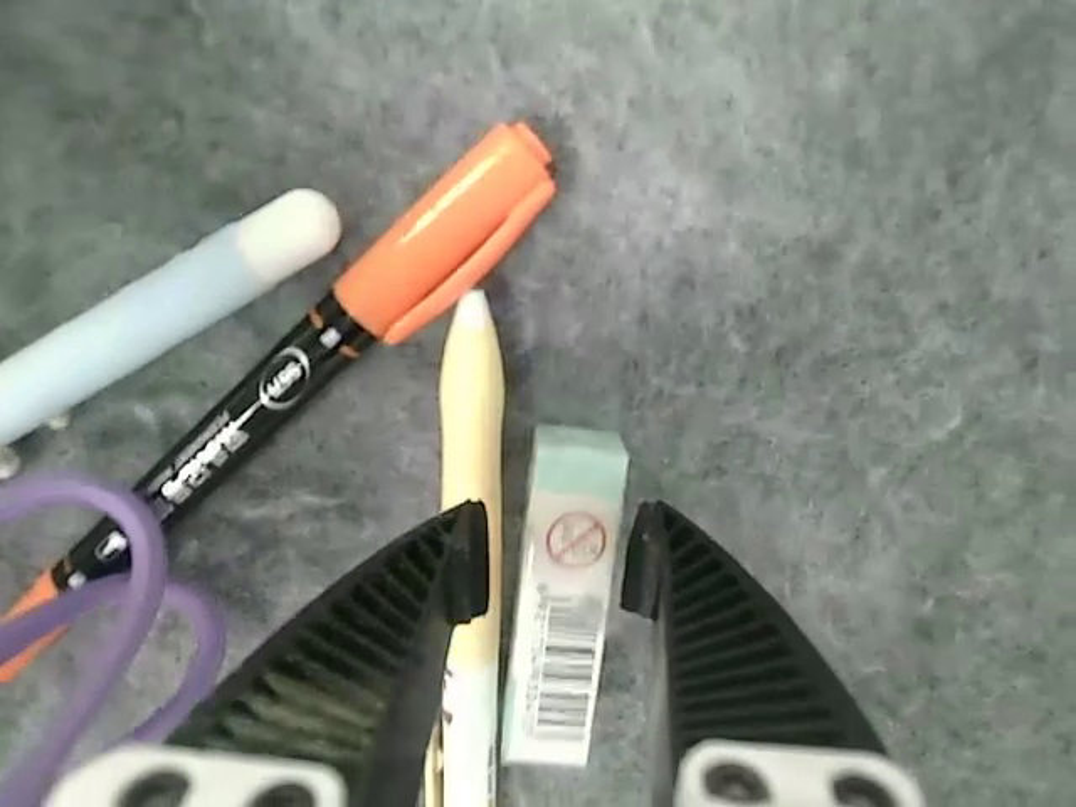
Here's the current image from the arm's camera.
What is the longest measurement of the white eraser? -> 6.0 cm
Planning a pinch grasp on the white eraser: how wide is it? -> 1.6 cm
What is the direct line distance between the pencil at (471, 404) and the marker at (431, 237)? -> 2.8 cm
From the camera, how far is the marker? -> 12.0 cm
